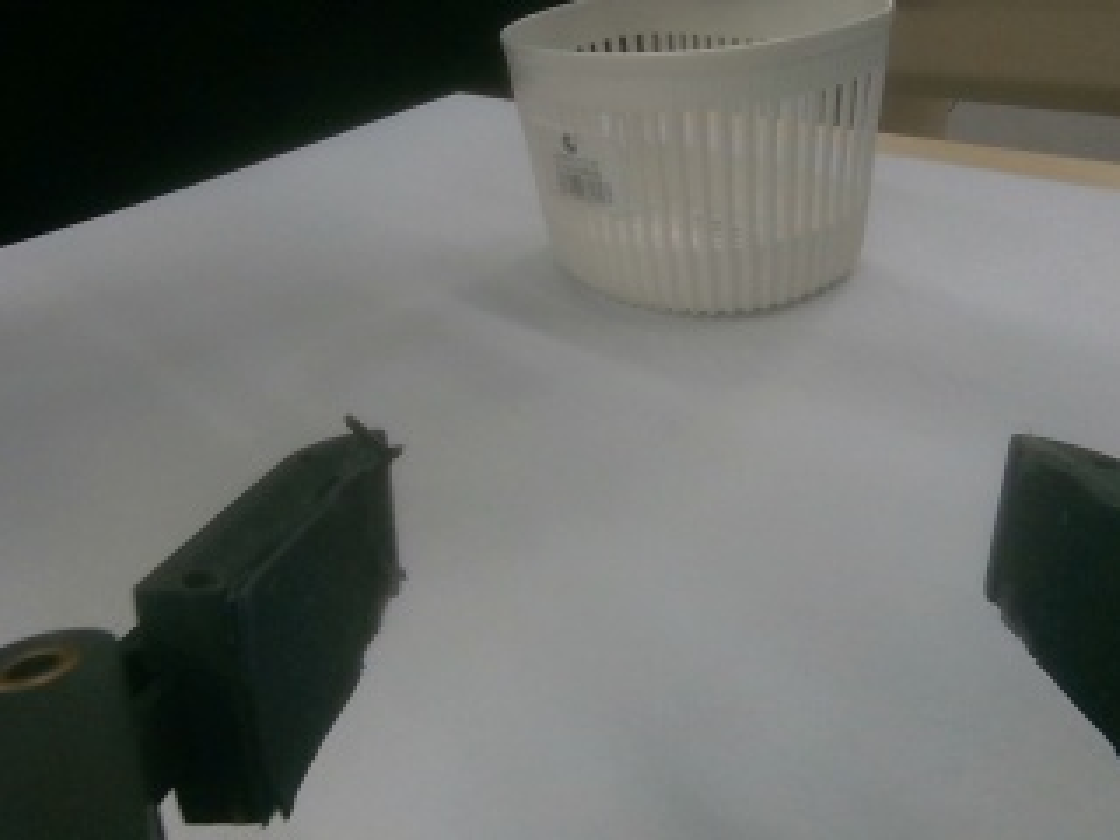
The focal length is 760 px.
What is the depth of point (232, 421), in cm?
27.7
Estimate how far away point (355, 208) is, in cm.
43.2
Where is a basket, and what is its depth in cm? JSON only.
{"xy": [701, 159], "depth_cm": 26.6}
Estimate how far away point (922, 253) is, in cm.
32.8
